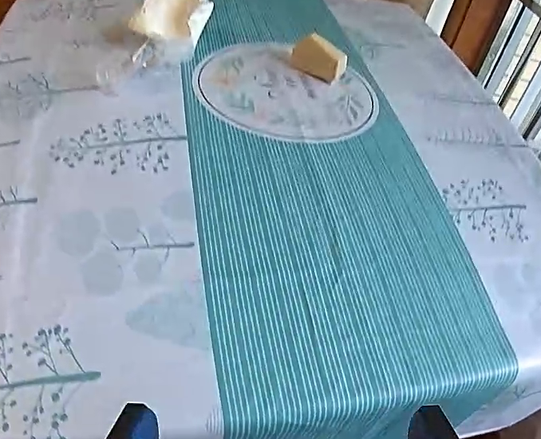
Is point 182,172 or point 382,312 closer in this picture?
point 382,312

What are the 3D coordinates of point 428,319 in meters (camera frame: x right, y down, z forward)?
(0.121, 0.074, 0.357)

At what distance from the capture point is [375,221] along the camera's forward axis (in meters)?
0.42

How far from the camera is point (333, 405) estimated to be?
0.30 meters

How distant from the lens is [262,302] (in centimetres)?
34.4

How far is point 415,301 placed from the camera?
0.36 meters

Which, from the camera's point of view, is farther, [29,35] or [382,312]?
[29,35]

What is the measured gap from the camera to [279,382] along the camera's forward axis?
0.30 meters

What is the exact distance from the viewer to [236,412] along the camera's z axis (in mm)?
285

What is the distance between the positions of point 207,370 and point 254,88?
332 millimetres

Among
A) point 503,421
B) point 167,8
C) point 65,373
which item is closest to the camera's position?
point 65,373

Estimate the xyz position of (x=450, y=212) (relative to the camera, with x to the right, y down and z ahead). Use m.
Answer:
(0.168, -0.010, 0.443)

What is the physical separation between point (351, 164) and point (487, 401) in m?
0.25

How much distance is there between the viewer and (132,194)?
0.40m

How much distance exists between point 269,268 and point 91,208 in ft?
0.50

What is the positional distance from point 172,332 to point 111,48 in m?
0.40

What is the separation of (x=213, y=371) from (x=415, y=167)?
29.4 centimetres

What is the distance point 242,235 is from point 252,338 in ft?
0.30

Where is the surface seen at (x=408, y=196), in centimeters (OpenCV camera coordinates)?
(12.7, -2.3, 44.6)

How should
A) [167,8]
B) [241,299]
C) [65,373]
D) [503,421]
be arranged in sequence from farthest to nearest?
[167,8], [503,421], [241,299], [65,373]

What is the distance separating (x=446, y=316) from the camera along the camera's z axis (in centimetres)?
36.0

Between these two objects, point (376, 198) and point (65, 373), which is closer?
point (65, 373)

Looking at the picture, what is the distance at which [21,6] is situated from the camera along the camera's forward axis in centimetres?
63.9
